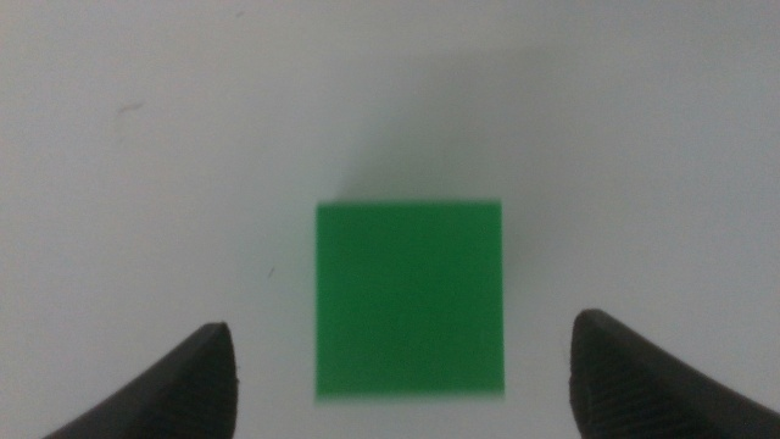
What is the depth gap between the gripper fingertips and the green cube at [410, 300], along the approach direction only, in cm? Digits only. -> 3.3
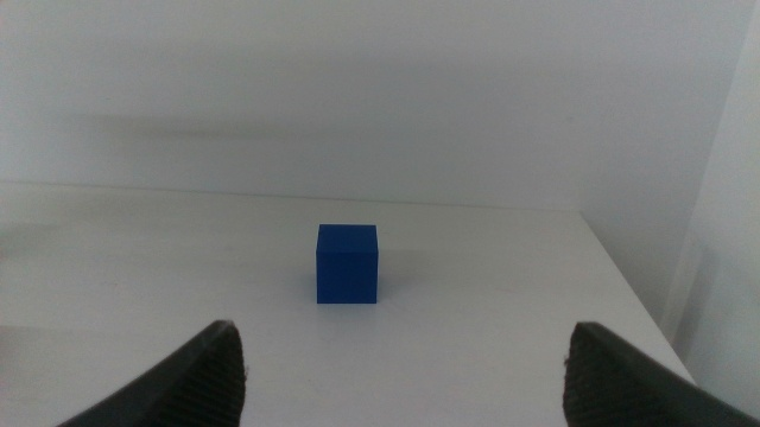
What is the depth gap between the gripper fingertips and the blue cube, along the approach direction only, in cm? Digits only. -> 29.4
